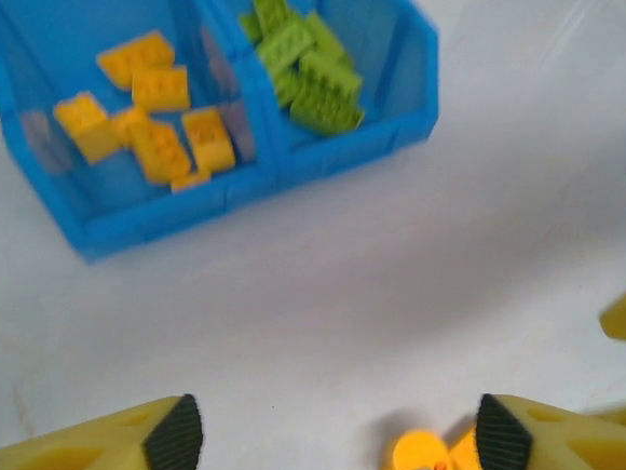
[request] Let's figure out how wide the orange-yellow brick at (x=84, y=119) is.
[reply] approximately 0.034 m
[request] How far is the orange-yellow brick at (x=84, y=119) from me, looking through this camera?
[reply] approximately 0.342 m
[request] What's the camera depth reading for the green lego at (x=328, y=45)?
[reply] approximately 0.421 m
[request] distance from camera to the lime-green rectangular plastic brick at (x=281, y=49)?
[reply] approximately 0.409 m
